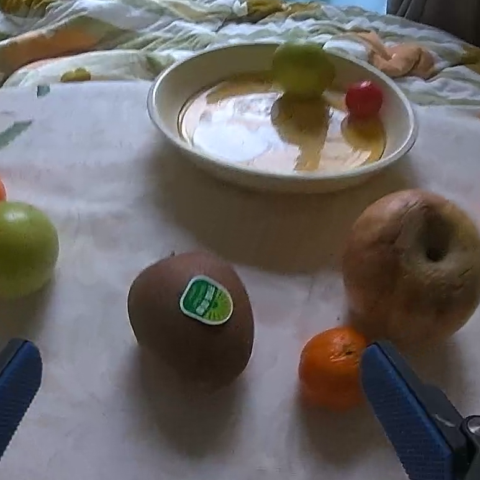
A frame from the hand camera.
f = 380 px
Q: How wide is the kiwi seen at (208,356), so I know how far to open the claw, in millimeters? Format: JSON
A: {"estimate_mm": 50}
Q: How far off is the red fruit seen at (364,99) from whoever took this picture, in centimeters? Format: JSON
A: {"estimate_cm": 26.4}
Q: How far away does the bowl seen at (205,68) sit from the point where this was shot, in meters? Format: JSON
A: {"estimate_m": 0.316}
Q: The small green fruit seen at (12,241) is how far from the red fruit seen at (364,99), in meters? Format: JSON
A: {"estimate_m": 0.263}
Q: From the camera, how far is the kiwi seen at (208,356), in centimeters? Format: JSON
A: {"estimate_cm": 14.3}
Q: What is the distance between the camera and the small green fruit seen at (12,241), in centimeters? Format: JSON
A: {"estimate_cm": 17.1}
